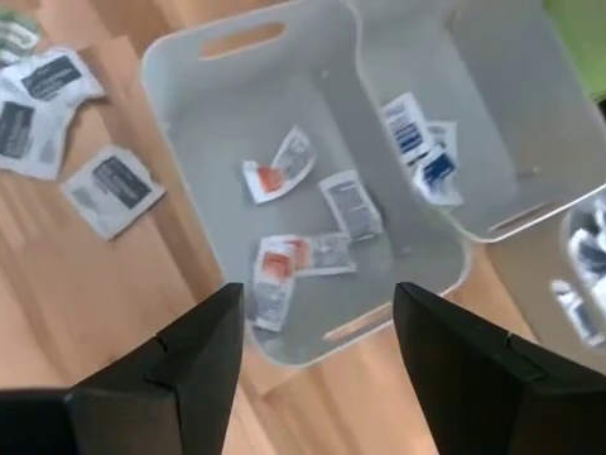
Q1. Estimate how far the white packet at <111, 191> sits to the left or right of the gripper tips. Answer in centimetres.
A1. 13.0 centimetres left

Q2. How far is the white packet at <111, 191> in front of your fingers, counting only the gripper's forward direction, in centimetres?
A2. 17.3 centimetres

